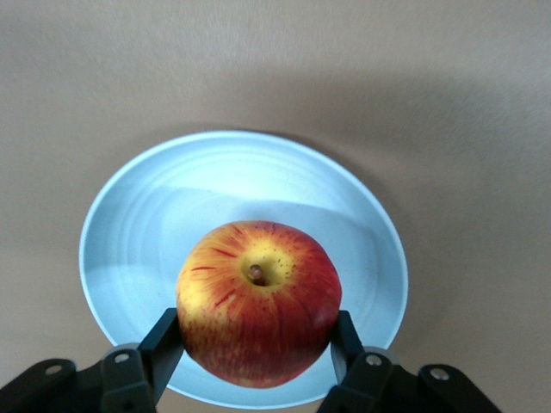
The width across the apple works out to 6.5 centimeters.
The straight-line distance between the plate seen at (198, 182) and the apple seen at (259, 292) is 9.5 centimeters.
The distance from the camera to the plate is 19.8 centimeters.
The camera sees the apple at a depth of 12.6 centimeters.
